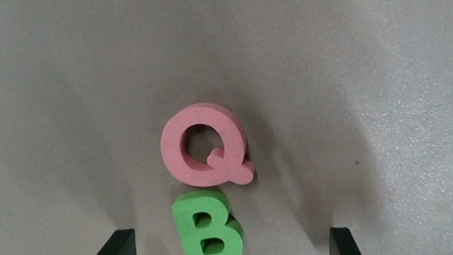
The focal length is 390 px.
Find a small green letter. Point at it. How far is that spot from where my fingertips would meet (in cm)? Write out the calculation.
Where the fingertips would meet: pixel (232, 241), depth ~ 16.4 cm
Small green letter: pixel (211, 236), depth ~ 15.6 cm
Ahead = object depth - fingertip depth = 15.6 - 16.4 = -0.8 cm
Right of the fingertips ~ -0.8 cm
Down from the fingertips ~ -0.5 cm
Straight-line distance = sqrt(ahead**2 + right**2 + down**2) = sqrt((-0.8)**2 + (-0.8)**2 + (-0.5)**2) = 1.2 cm
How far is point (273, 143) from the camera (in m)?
0.155
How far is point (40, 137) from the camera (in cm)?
16.4
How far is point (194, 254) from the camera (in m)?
0.157
